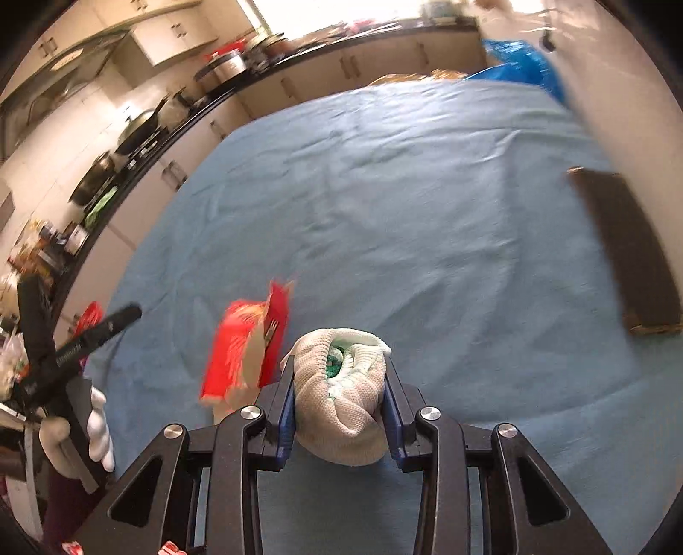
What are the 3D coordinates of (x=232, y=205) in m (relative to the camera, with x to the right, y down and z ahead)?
(-0.133, -0.112, 0.302)

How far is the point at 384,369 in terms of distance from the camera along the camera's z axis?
0.103 metres

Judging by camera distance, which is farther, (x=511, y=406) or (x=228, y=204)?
(x=228, y=204)

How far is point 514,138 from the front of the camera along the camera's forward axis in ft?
0.656

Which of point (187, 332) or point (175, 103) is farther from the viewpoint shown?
point (175, 103)

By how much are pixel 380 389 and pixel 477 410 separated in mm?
61

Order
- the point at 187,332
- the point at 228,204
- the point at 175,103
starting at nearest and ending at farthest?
1. the point at 187,332
2. the point at 228,204
3. the point at 175,103

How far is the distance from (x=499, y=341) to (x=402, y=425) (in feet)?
0.287

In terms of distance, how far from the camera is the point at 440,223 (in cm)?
17.8

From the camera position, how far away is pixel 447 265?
0.159 m

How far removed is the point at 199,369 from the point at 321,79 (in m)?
1.558

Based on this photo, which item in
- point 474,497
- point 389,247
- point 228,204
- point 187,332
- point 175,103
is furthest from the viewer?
point 175,103

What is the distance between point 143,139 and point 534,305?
1629 millimetres

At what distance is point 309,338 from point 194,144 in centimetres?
140.2

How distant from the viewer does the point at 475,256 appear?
0.155 m

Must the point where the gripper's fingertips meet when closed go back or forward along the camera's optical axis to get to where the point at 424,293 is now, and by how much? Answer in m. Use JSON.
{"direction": "forward", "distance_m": 0.026}

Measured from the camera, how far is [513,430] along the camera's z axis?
6.0 centimetres

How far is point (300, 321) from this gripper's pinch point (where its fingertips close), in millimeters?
56

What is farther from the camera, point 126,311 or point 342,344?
point 126,311

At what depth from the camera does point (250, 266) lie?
0.225 metres

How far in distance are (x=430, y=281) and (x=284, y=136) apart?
366 millimetres

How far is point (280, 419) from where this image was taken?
0.076m

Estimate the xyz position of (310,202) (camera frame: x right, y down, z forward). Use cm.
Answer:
(-2.4, -8.9, 24.3)

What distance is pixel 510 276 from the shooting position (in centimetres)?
13.8

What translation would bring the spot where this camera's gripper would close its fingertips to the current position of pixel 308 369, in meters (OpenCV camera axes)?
(-0.012, -0.007, -0.032)

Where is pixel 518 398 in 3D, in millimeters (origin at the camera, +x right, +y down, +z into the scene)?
(95, 54, 103)

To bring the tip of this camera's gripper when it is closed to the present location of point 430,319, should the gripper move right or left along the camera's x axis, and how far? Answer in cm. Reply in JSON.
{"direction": "right", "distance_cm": 5.4}
